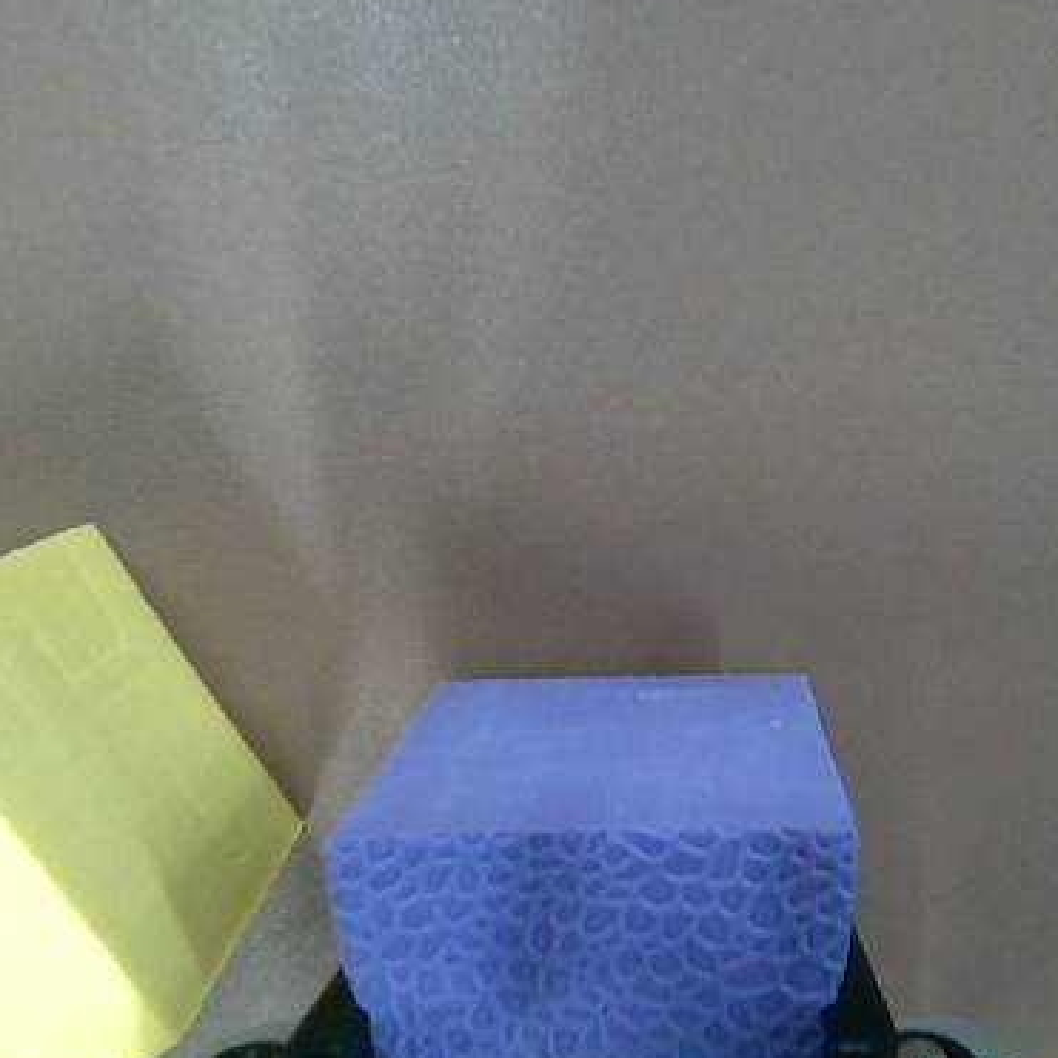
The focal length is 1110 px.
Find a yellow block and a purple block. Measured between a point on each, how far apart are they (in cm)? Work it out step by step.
Yellow block: pixel (29, 834), depth: about 12.8 cm
Purple block: pixel (594, 876), depth: about 12.1 cm
Gap in the image plane: about 6.7 cm
Depth gap = 12.8 - 12.1 = 0.7 cm
Distance = sqrt(gap in the image plane^2 + depth gap^2) = sqrt(6.7^2 + 0.7^2) = 6.7 cm
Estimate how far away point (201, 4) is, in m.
0.161
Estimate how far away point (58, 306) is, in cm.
16.9
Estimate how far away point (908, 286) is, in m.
0.176
